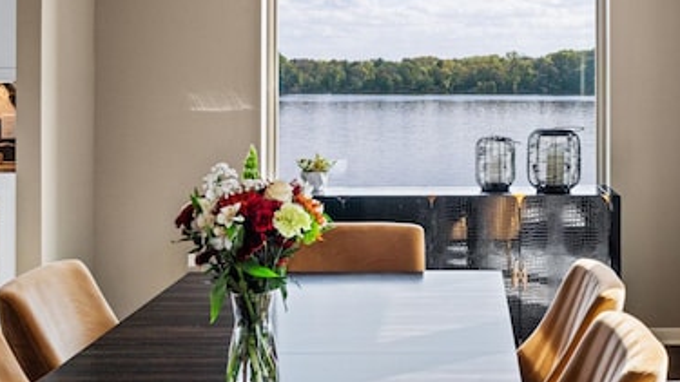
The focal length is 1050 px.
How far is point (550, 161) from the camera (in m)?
4.934
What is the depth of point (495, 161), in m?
4.941
